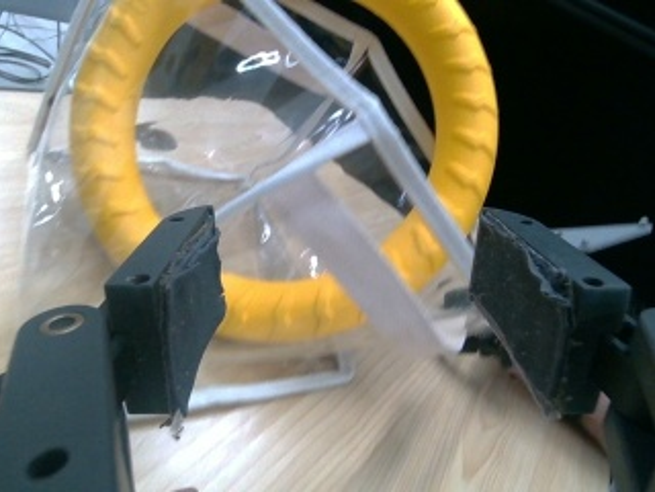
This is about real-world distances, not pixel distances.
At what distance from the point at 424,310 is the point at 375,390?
13.0 cm

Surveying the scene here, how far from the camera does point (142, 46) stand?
9.42 inches

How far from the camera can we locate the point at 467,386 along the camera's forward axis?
1.265 ft

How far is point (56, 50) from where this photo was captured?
169.8cm

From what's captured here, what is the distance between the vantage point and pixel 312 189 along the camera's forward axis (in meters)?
0.20

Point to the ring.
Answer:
(295, 308)

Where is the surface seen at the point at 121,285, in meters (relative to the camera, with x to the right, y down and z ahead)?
(-0.034, 0.007, 0.072)

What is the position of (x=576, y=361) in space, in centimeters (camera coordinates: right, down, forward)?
(4.3, 2.0, 7.8)

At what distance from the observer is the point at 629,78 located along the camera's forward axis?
1004 mm

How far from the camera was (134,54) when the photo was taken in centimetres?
23.8

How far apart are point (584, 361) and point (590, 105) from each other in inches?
47.03

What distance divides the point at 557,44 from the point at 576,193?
36.4 cm

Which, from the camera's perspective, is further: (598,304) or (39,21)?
(39,21)

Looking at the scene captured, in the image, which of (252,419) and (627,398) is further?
(252,419)

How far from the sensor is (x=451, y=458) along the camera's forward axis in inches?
12.33

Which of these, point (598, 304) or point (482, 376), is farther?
point (482, 376)

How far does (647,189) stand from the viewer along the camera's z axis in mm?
1038

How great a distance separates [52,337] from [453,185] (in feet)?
0.81
